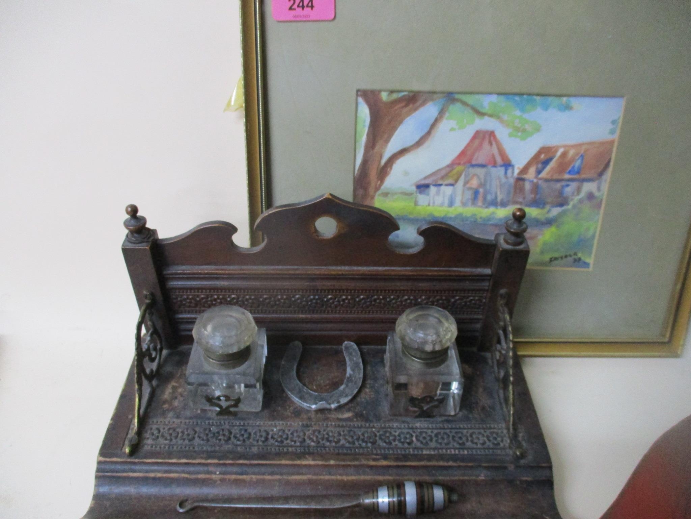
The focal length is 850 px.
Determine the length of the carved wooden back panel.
31.7 cm
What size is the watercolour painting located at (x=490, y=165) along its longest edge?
21.0 cm
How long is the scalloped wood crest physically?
26.7 cm
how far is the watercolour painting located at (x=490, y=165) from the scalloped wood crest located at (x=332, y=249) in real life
15.0 cm
